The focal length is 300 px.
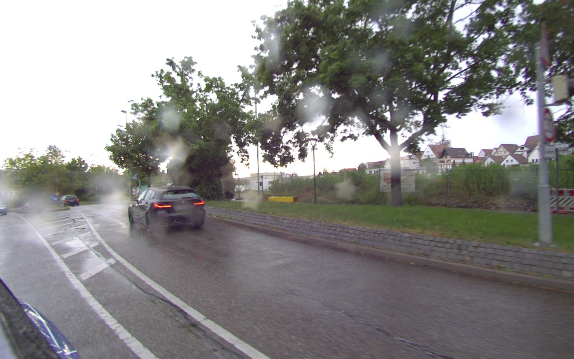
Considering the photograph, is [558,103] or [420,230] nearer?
[558,103]

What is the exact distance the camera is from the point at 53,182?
2431 inches

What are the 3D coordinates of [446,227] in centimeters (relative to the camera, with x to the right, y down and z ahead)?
(350, 102, 636)

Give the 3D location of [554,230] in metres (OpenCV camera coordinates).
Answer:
(5.08, 0.95, 5.57)

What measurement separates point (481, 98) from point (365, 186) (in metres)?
10.7

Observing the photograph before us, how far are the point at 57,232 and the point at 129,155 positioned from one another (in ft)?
59.8

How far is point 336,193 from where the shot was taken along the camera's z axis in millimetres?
19836

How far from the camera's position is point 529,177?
15.3m

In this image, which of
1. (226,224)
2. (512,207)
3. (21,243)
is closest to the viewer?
(21,243)

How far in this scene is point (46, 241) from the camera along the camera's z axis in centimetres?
844

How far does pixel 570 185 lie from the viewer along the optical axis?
13255 millimetres

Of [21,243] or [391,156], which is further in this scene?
[391,156]

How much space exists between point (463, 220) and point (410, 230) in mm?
1535

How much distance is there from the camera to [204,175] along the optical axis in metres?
16.8

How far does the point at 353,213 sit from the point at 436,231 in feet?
9.09

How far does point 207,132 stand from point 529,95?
14814 millimetres

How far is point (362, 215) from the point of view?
8.33 metres

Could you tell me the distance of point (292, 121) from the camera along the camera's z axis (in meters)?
11.1

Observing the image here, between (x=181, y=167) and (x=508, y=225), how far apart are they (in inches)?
545

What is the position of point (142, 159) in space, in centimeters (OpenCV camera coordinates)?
(-1279, -166, 2719)

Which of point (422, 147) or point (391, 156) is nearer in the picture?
point (422, 147)

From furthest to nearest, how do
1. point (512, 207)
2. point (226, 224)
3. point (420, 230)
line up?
point (512, 207), point (226, 224), point (420, 230)

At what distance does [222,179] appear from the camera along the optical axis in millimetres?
19644
